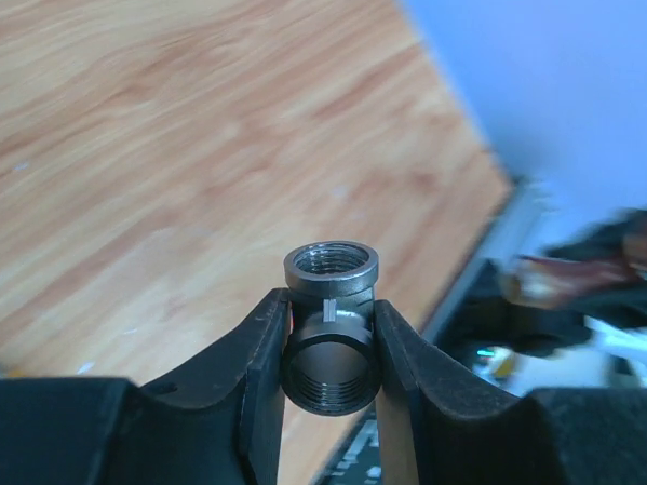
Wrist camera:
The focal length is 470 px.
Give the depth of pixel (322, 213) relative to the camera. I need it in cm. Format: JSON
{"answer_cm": 48.6}
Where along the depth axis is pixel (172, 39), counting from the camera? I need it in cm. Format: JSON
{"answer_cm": 42.3}
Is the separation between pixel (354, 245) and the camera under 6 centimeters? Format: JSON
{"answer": false}
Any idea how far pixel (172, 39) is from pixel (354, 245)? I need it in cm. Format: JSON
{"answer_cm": 37.1}
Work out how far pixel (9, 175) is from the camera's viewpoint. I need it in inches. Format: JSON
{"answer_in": 12.9}
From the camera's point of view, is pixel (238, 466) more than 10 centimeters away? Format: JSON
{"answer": false}
